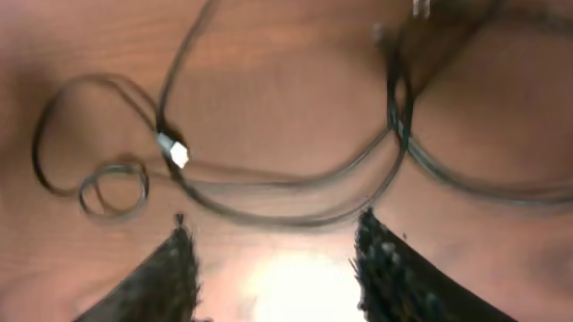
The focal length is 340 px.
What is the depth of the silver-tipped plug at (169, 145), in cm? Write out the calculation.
Physical span ≈ 3.9 cm
Endpoints: (157, 134), (187, 161)
Span in pixels = sqrt((187 - 157)^2 + (161 - 134)^2) = 40 px
Distance = focal length * physical span / span in pixels = 340 * 3.9 / 40 = 33.1 cm
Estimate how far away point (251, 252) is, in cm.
29.8
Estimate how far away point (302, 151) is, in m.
0.29
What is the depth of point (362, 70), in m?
0.28
